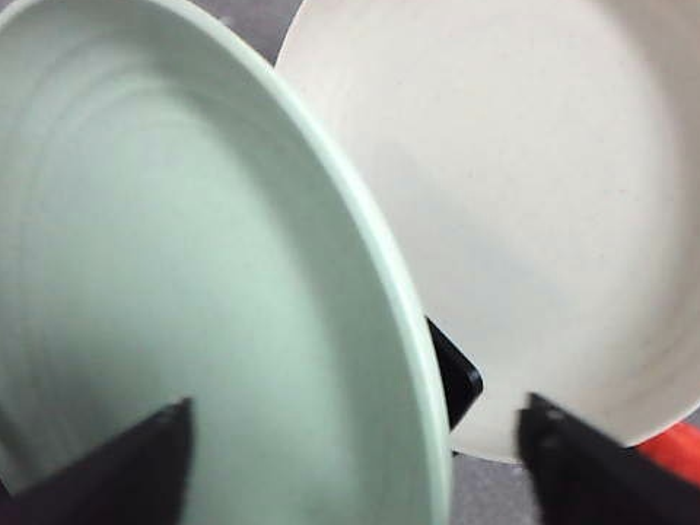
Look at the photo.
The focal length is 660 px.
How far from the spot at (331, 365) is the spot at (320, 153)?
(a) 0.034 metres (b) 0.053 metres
(b)
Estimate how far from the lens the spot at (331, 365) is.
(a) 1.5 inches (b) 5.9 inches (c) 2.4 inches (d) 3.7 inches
(b)
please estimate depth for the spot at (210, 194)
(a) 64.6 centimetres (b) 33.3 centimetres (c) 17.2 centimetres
(c)
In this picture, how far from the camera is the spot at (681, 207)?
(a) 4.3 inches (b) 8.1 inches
(b)
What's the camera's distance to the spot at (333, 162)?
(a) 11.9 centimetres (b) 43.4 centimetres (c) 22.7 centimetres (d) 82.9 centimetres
(a)
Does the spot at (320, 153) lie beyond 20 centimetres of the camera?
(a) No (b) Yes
(a)
